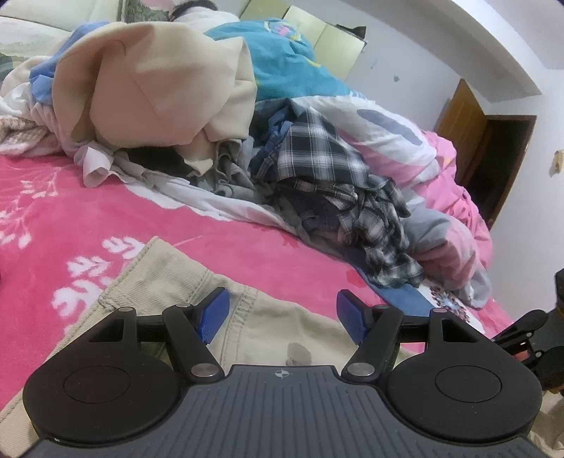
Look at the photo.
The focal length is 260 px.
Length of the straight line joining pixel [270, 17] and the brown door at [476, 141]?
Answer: 2.400 m.
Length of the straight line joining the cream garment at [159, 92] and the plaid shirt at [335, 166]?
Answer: 0.281 m.
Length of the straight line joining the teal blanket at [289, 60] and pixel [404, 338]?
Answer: 0.610 m.
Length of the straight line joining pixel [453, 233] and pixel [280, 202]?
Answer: 0.379 m.
